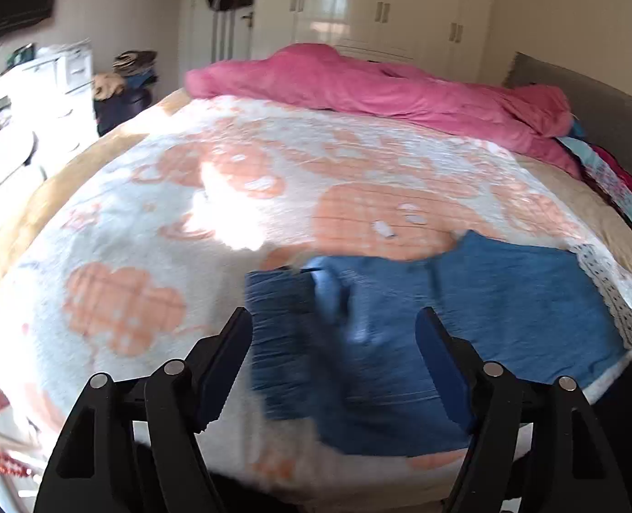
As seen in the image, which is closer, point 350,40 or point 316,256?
point 316,256

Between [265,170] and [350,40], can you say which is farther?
[350,40]

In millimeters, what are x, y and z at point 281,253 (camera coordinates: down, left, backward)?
(-3, 35, -286)

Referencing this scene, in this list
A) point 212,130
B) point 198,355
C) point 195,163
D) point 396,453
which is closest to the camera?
point 198,355

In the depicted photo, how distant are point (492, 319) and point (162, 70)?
333.9 centimetres

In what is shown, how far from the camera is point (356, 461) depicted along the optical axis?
160 mm

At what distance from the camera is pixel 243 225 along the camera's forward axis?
0.313 metres

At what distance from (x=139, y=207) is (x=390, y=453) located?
0.379m

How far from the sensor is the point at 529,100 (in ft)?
2.989

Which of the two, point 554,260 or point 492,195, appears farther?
point 492,195

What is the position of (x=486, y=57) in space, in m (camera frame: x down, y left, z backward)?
(-2.100, -1.782, -2.001)

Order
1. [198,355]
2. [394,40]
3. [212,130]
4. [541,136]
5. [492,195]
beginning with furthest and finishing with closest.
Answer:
[394,40] > [541,136] > [212,130] > [492,195] > [198,355]

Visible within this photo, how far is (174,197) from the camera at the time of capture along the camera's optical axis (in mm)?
340

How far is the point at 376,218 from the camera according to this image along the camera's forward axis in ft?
1.168

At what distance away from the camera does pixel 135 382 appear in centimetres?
6.8

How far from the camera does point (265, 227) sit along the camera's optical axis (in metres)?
0.315

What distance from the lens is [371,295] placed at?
0.743ft

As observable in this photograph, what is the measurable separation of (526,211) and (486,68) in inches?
111.77

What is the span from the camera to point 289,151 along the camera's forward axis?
483mm

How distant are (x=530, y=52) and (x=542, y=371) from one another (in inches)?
108.71

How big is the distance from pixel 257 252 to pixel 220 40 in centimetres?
338.7

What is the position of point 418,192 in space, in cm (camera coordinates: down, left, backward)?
(-10.2, -16.4, -42.3)

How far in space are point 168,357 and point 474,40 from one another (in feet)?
11.023
